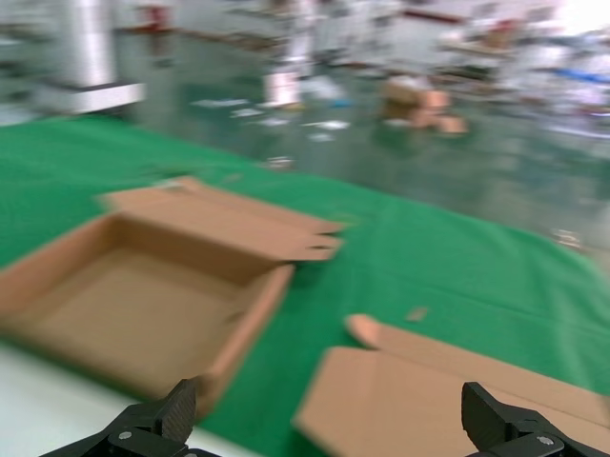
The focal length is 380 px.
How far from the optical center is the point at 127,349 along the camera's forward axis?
359 millimetres

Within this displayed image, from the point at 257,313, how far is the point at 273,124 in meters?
3.367

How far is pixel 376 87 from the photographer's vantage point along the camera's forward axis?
5.190m

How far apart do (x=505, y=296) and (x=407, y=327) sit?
0.587ft

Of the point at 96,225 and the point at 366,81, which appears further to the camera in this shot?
the point at 366,81

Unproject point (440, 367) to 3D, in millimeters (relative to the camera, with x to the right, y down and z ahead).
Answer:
(142, 144, 394)

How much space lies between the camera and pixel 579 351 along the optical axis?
44.6 cm

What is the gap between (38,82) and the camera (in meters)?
2.619

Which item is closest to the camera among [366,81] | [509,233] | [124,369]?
[124,369]

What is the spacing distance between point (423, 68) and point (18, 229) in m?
5.548

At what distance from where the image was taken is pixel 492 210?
267.0 cm

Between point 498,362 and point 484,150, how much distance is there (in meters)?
3.777

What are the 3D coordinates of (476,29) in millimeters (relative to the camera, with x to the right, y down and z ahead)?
(2169, -2585, 4743)

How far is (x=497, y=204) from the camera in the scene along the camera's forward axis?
278.8 cm

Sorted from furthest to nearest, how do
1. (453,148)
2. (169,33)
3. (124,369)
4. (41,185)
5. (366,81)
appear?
(169,33) → (366,81) → (453,148) → (41,185) → (124,369)

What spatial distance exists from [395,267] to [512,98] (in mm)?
5258

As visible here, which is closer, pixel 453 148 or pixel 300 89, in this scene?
pixel 453 148

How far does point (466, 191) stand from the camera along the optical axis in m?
2.913

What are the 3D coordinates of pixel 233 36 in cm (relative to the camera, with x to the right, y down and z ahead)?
(-113.9, -303.6, 578.4)

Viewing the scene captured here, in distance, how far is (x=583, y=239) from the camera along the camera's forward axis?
97.08 inches

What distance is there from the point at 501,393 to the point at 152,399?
1.092 feet

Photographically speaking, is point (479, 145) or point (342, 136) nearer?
point (342, 136)

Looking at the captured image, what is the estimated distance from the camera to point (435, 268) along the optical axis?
56.0cm
